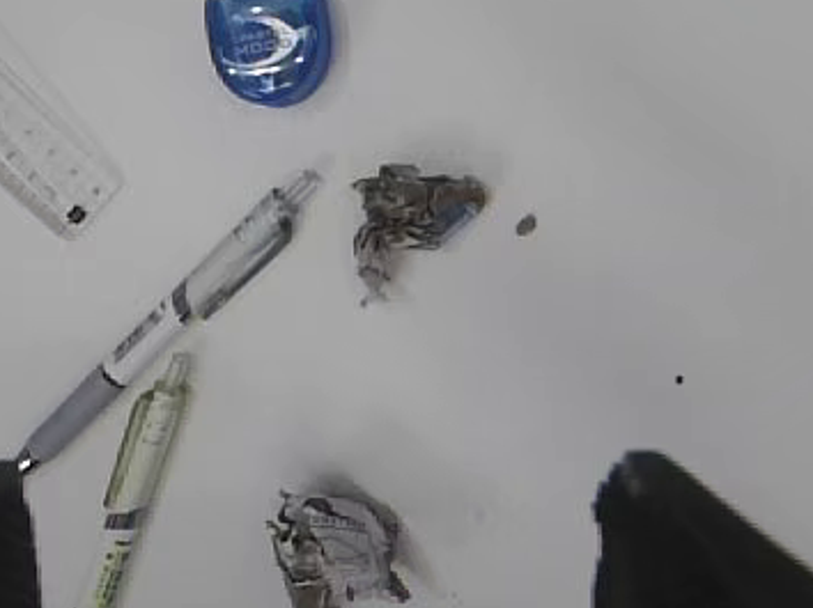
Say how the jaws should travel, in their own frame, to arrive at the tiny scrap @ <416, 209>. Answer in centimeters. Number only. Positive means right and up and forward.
[3.5, -5.3, 20.9]
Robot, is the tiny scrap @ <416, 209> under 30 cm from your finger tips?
yes
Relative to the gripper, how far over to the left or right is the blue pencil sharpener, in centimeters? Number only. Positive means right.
-0.9
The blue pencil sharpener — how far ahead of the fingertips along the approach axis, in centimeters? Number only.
23.9
